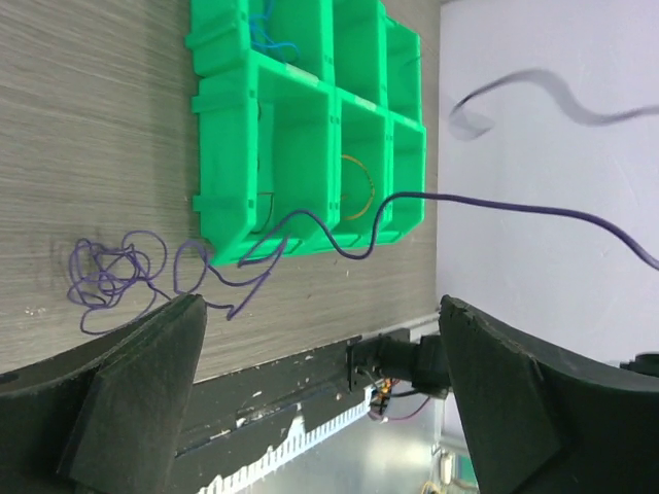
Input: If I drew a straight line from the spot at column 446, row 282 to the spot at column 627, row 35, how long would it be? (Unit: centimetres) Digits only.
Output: 57
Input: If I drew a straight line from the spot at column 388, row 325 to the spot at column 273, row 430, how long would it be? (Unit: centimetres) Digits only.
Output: 30
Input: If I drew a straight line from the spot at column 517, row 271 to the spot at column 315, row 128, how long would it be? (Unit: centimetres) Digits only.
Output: 60
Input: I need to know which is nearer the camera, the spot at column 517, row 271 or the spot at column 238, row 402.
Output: spot at column 238, row 402
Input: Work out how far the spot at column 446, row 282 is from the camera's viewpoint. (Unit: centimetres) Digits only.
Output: 92
